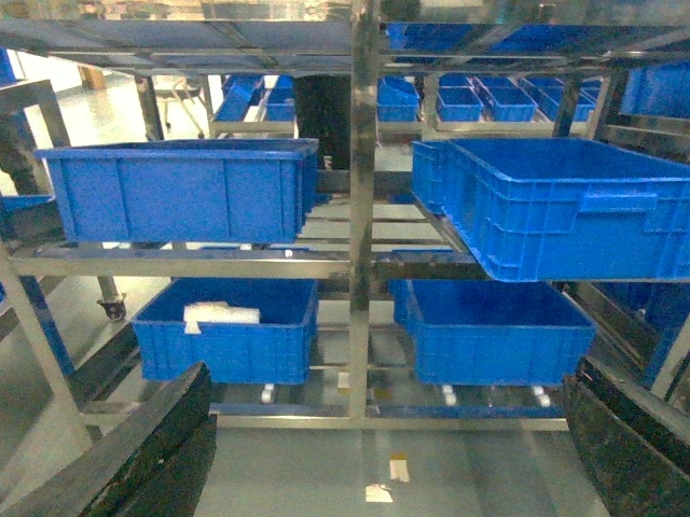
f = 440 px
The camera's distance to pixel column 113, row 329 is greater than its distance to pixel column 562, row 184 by 106.9 cm.
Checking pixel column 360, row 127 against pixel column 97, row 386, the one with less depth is pixel column 360, row 127.
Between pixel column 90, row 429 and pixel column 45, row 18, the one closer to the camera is pixel column 45, row 18.
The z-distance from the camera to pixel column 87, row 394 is 103.3 cm.
